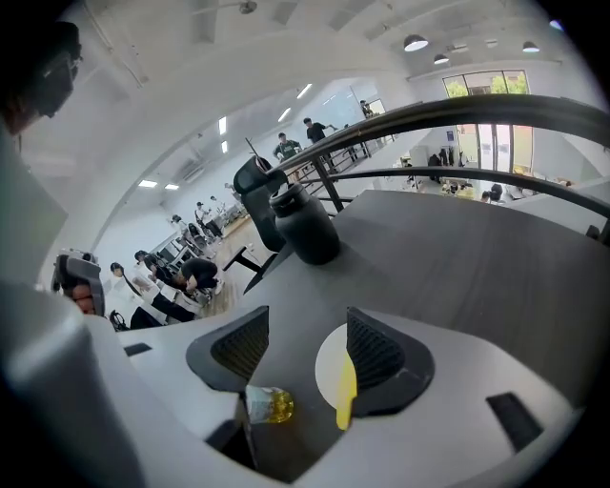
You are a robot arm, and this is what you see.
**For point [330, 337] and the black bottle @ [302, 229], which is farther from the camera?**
The black bottle @ [302, 229]

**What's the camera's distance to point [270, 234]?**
Around 1036 mm

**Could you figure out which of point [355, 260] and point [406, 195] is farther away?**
Point [406, 195]

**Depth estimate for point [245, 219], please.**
Around 1476 mm

